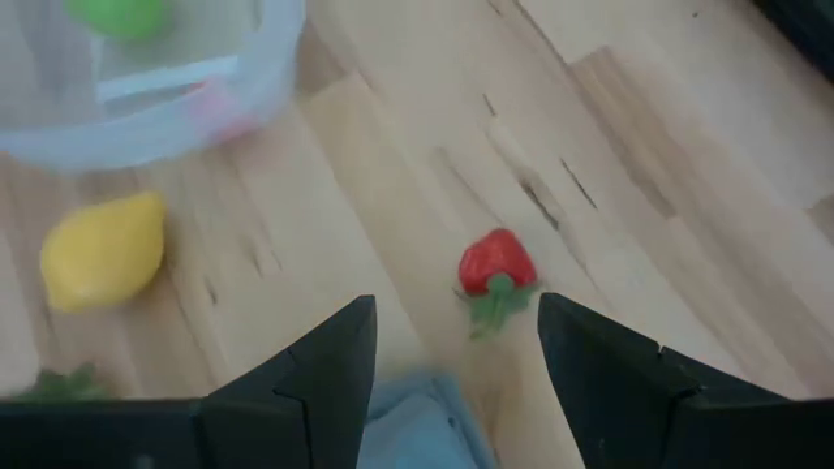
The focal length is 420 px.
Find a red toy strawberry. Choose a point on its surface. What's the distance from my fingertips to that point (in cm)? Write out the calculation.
Where the fingertips would meet: pixel (460, 308), depth ≈ 10.9 cm
Red toy strawberry: pixel (497, 271), depth ≈ 16.8 cm
Forward = object depth - fingertip depth = 16.8 - 10.9 = 5.9 cm
Right of the fingertips ≈ 2.0 cm
Down from the fingertips ≈ -0.5 cm
Distance = √(forward² + right² + down²) = √(5.9² + 2.0² + (-0.5)²) = 6.2 cm
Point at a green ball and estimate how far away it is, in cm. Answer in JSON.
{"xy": [128, 20], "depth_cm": 21.8}
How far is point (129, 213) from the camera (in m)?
0.191
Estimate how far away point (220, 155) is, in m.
0.227
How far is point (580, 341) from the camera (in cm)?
8.3
